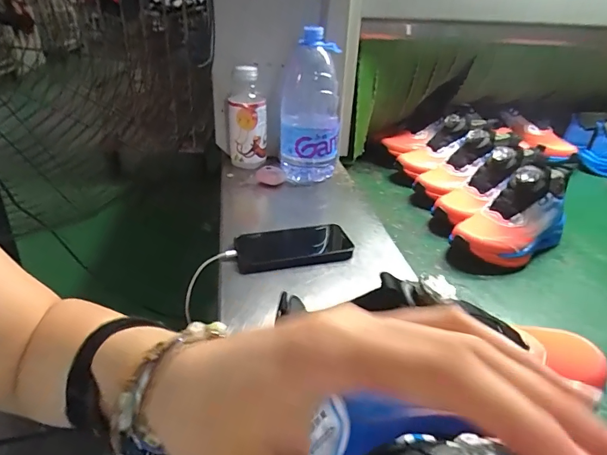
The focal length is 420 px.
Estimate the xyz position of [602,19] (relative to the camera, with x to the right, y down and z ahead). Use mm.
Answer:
(542, -377, 756)

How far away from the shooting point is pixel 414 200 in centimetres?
76.6

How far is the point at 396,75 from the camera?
0.81 m

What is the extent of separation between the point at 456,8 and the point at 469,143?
25.4 centimetres

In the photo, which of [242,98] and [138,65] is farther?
[138,65]

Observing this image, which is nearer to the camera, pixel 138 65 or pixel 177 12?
pixel 177 12

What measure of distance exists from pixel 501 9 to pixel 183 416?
2.830 ft

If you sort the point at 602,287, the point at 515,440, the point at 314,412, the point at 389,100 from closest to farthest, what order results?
the point at 515,440 → the point at 314,412 → the point at 602,287 → the point at 389,100

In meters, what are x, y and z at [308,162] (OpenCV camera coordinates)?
(0.008, -0.112, 0.722)

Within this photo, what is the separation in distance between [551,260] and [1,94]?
0.88m

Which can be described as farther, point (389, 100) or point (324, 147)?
point (389, 100)

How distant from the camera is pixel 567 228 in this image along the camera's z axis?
68.6 centimetres

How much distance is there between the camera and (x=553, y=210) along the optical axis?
617 millimetres

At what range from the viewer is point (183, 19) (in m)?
2.02

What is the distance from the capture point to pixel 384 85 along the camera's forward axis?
829mm

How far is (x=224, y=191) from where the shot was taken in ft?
2.46

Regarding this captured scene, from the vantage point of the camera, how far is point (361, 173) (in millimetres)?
865

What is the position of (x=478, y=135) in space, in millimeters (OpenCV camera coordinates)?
(314, -165, 746)

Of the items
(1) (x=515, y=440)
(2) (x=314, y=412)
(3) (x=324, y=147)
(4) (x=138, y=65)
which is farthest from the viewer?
(4) (x=138, y=65)

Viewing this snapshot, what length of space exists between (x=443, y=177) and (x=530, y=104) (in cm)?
39.6

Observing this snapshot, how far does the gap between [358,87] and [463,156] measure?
0.778ft

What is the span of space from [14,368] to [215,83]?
0.67 m

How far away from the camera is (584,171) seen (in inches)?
35.37
